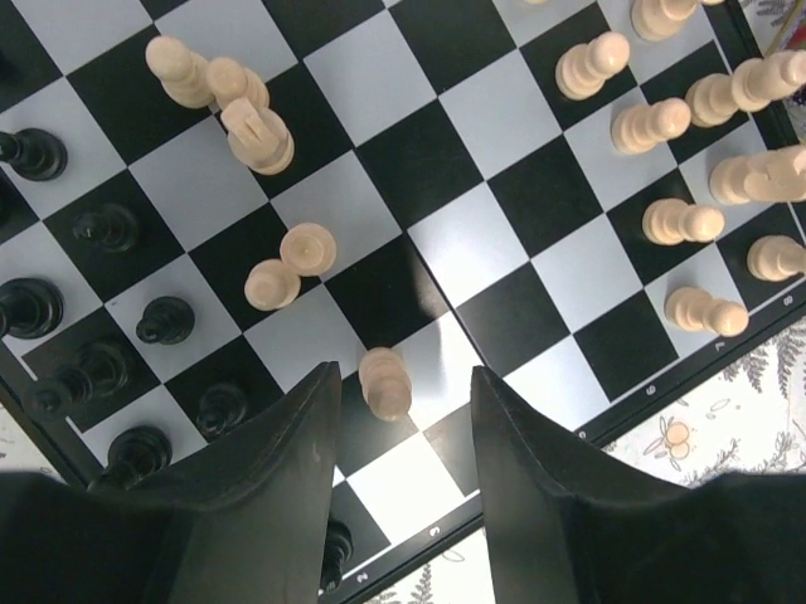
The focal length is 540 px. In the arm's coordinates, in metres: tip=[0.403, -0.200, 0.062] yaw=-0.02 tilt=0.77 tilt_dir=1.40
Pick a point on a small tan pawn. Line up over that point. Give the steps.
Small tan pawn: at (700, 313)
Where the gripper would land: (402, 364)
Gap right in the image: about 0.104 m
Gap up in the image: about 0.012 m
Image right, in the arm's axes = (cos(yaw), sin(yaw)) = (cos(-0.02), sin(-0.02)) = (1.000, -0.020)
Image up, in the arm's axes = (-sin(yaw), cos(yaw)) = (0.020, 1.000)
Move = gap right * image right + gap up * image up = 0.104 * (1.000, -0.020) + 0.012 * (0.020, 1.000) = (0.104, 0.010) m
Target = tip + move = (0.403, -0.200) + (0.104, 0.010) = (0.507, -0.190) m
Length of the move = sqrt(0.104^2 + 0.010^2) = 0.104 m
Lined up already (within 0.02 m)? 0.104 >= 0.02, so no
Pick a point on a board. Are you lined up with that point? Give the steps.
Board: at (474, 191)
Where the gripper would land: (402, 364)
Gap right in the image: about 0.027 m
Gap up in the image: about 0.054 m
Image right, in the arm's axes = (cos(yaw), sin(yaw)) = (cos(-0.02), sin(-0.02)) = (1.000, -0.020)
Image up, in the arm's axes = (-sin(yaw), cos(yaw)) = (0.020, 1.000)
Move = gap right * image right + gap up * image up = 0.027 * (1.000, -0.020) + 0.054 * (0.020, 1.000) = (0.028, 0.053) m
Target = tip + move = (0.403, -0.200) + (0.028, 0.053) = (0.431, -0.147) m
Length of the move = sqrt(0.028^2 + 0.053^2) = 0.060 m
Lined up (within 0.02 m)? 0.060 >= 0.02, so no
